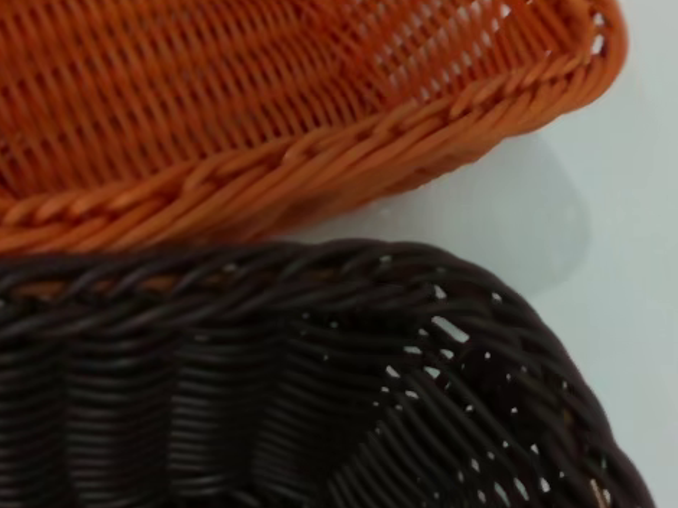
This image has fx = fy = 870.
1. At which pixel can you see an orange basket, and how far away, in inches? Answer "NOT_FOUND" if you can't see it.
(x=228, y=69), 12 inches
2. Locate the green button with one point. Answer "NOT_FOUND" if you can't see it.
NOT_FOUND
